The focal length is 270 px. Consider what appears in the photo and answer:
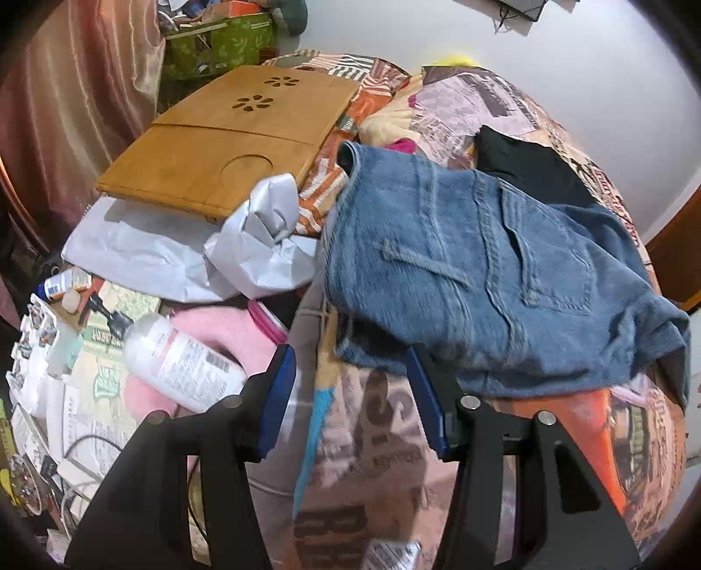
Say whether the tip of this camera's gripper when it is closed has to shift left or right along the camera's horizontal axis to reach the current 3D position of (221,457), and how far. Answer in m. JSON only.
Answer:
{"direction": "left", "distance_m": 0.032}

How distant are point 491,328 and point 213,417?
133 millimetres

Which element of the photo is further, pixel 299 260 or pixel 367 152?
pixel 299 260

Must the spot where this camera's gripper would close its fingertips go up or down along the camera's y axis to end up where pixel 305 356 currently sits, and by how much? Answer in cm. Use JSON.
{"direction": "down", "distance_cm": 2.8}

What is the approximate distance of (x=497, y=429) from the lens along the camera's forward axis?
5.9 centimetres

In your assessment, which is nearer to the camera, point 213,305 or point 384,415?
point 384,415

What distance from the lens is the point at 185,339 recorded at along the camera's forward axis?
8.82 inches

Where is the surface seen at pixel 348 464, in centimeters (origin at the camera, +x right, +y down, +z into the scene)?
(-0.2, 9.3, 11.6)

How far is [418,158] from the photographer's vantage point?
6.65 inches

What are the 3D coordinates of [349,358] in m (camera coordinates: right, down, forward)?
(-0.001, 0.043, 0.148)

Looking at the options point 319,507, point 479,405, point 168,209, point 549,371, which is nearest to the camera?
point 479,405

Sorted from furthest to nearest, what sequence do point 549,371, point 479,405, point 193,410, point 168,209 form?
1. point 168,209
2. point 193,410
3. point 549,371
4. point 479,405

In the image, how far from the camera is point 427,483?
0.362 feet

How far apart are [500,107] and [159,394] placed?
2.670 feet

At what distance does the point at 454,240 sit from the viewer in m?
0.15

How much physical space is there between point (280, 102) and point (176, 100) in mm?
1199

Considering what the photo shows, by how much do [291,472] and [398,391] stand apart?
0.12 m

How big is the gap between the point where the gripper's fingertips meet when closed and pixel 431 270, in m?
0.06

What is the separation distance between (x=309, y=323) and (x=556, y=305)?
201 millimetres

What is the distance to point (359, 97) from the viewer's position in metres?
0.61

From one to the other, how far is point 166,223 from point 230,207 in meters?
0.15

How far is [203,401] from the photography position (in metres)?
0.21

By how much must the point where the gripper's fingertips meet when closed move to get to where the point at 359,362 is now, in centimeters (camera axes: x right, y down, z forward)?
(0.5, 1.0, 1.7)

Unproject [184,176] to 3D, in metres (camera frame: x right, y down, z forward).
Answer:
(-0.220, -0.140, 0.284)

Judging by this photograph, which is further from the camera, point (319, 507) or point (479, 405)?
point (319, 507)

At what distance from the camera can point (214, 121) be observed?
347 mm

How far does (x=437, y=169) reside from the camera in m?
0.17
